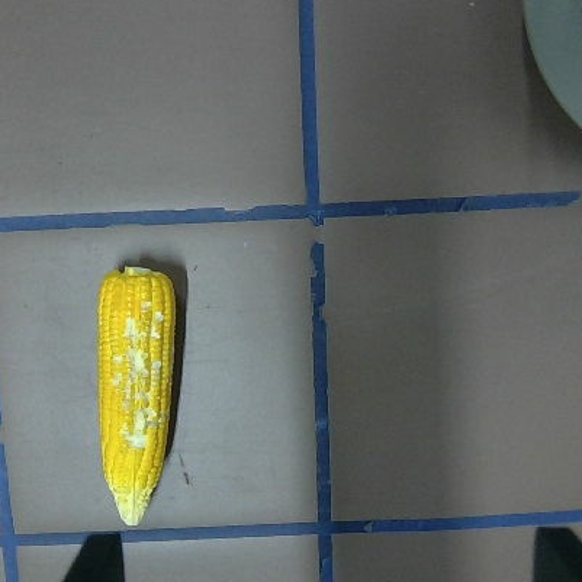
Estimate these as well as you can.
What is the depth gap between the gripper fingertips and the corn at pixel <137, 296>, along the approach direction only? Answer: It's 282 millimetres.
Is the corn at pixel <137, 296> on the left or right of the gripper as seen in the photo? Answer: That's left.
